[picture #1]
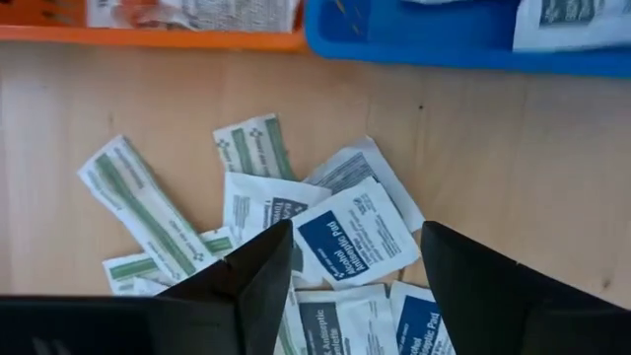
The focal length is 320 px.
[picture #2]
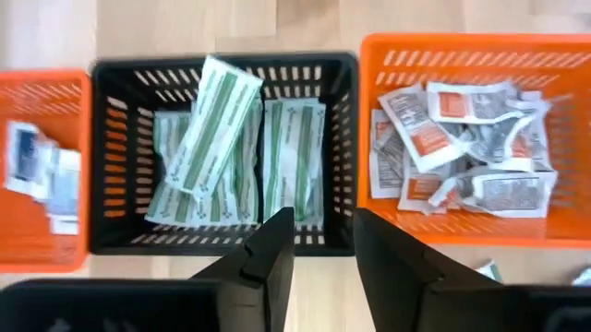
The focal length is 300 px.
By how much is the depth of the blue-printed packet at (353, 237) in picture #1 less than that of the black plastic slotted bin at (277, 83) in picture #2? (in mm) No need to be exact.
37 mm
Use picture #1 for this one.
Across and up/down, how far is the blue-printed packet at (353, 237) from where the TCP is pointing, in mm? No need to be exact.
Right 6 mm / down 21 mm
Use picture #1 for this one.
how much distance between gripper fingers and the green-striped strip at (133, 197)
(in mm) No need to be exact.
128 mm
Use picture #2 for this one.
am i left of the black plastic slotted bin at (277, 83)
No
